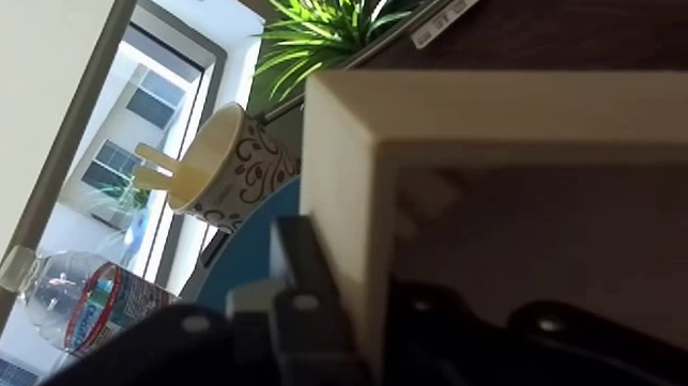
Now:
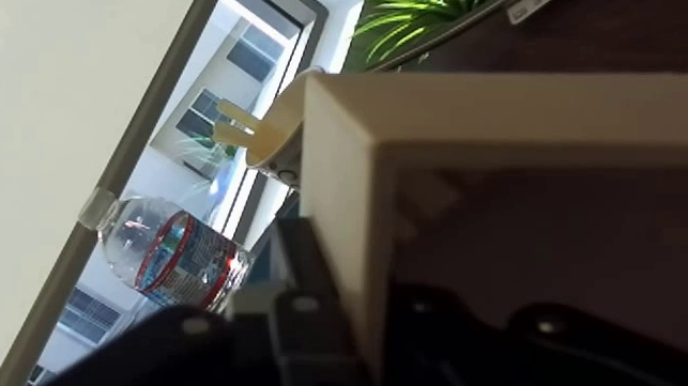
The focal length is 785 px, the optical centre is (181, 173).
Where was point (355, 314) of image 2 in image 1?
on the gripper
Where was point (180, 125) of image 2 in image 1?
[85, 178]
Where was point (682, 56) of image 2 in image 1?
[586, 66]
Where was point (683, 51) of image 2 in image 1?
[586, 62]
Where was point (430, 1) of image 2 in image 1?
[325, 37]
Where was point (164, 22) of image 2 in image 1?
[65, 73]
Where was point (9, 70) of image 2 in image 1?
out of view
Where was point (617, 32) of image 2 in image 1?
[520, 48]
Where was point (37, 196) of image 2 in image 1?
out of view
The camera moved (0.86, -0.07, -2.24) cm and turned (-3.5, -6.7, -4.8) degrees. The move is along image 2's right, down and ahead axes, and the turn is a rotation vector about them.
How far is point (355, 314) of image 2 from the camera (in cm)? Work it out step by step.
Same point in image 1: it moves with the camera, so can't triangulate
Depth by eye ~ 12.7 cm
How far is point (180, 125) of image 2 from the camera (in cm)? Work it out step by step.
Same point in image 1: (85, 178)
Lens distortion: small
Corrected for the turn = (85, 178) rotated by (3.5, 6.7, 4.8) degrees = (179, 126)
Disparity in x = 179 - 180 = -1 px, too small to triangulate
Depth by eye ~ 194.8 cm
